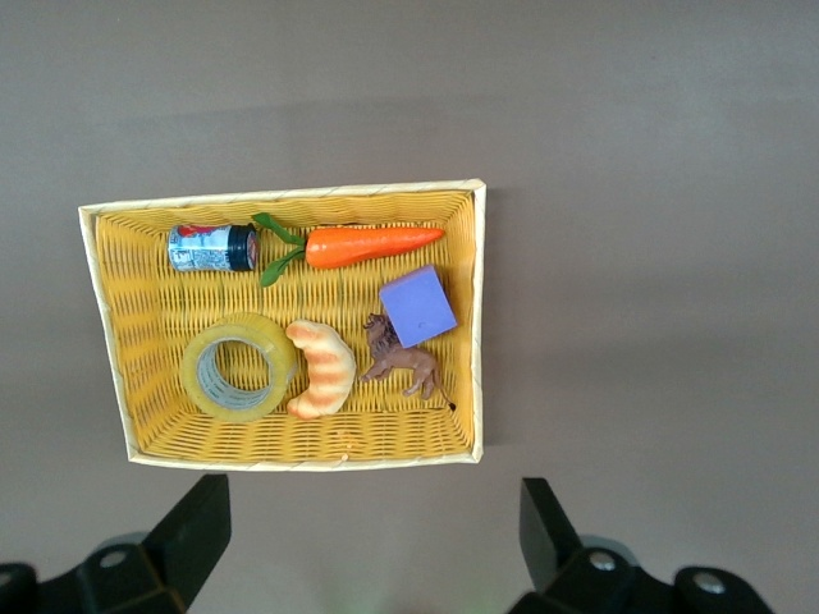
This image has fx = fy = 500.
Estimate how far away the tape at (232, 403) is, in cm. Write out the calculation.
Physical size ≈ 11.8 cm
Opposite edges: (213, 415), (262, 316)
Apparent size = sqrt((262 - 213)^2 + (415 - 316)^2) = 110 px
Depth = focal length * physical size / apparent size = 500 * 11.8 / 110 = 53.6 cm
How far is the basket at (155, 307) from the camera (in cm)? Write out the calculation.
Physical size ≈ 38.5 cm
Opposite edges: (106, 343), (479, 320)
Apparent size = sqrt((479 - 106)^2 + (343 - 320)^2) = 374 px
Depth = focal length * physical size / apparent size = 500 * 38.5 / 374 = 51.5 cm
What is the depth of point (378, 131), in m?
0.515
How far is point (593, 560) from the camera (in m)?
0.104
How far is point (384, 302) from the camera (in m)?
0.490
